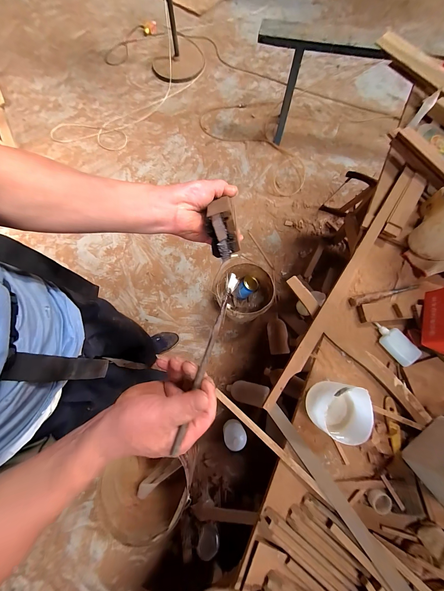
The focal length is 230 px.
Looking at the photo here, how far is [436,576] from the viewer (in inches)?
14.41

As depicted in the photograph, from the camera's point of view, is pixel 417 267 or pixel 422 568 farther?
pixel 417 267

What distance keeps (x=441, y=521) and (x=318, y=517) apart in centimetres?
20.7

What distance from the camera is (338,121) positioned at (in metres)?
1.598

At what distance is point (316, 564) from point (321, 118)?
218.4 centimetres

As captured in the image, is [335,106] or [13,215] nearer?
[13,215]

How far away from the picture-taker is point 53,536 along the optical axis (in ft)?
3.114

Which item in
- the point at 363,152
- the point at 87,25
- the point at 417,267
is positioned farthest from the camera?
the point at 87,25

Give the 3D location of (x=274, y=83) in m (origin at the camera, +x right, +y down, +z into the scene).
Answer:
(0.405, -1.638, 1.755)

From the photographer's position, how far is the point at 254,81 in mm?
1687

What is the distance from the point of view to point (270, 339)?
112.7 centimetres

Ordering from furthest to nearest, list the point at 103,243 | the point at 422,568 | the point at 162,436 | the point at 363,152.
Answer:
the point at 363,152 → the point at 103,243 → the point at 422,568 → the point at 162,436

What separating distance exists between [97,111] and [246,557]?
2.384m

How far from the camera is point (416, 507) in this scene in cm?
40.1

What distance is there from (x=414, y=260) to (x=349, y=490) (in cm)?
51.2

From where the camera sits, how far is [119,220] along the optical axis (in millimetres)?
287

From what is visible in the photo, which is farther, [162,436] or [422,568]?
[422,568]

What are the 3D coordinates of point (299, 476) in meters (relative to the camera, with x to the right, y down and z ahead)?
(0.144, 0.335, 0.422)

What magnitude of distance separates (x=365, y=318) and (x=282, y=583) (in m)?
0.490

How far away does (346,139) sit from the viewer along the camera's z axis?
63.94 inches

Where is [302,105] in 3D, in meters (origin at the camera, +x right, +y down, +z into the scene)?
(0.596, -1.409, 1.681)

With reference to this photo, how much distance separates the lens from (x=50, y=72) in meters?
1.706

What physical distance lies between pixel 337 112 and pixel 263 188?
835 millimetres
